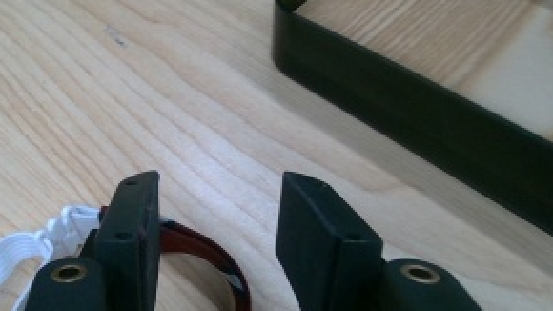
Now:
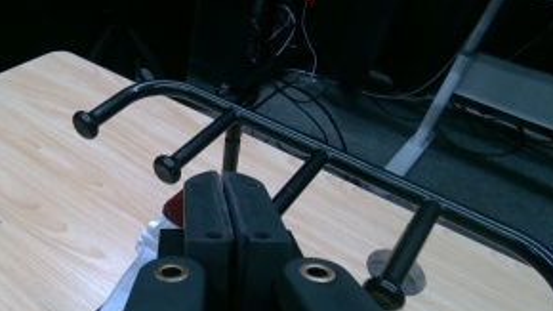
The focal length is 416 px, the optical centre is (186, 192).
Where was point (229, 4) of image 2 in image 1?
out of view
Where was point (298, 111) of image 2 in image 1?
out of view
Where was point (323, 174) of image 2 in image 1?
out of view
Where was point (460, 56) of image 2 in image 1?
out of view
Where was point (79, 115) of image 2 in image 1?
out of view
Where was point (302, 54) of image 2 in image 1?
out of view
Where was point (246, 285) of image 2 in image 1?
on the gripper
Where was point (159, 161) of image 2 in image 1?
moved
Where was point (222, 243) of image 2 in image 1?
on the gripper
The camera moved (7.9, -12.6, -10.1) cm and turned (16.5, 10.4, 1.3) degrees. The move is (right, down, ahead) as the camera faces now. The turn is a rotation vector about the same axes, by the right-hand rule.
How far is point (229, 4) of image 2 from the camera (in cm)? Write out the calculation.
Match in image 1: out of view, so can't triangulate
Depth by eye ~ 141.9 cm
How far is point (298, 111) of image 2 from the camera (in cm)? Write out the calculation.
Match in image 1: out of view, so can't triangulate
Depth by eye ~ 168.3 cm
